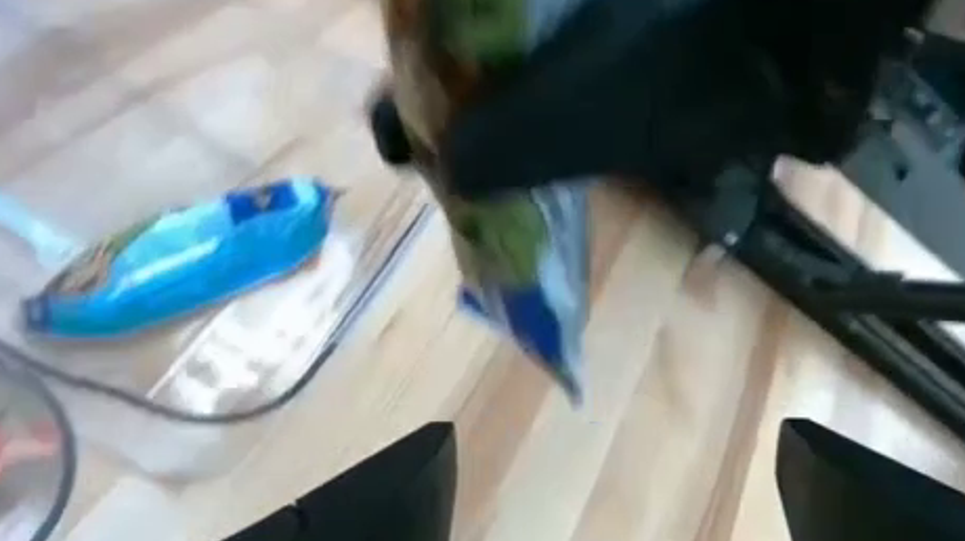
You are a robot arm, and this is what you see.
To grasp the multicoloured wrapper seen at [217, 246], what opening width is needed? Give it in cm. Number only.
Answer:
4.0
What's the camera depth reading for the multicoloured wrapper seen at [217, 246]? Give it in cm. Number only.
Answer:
28.0
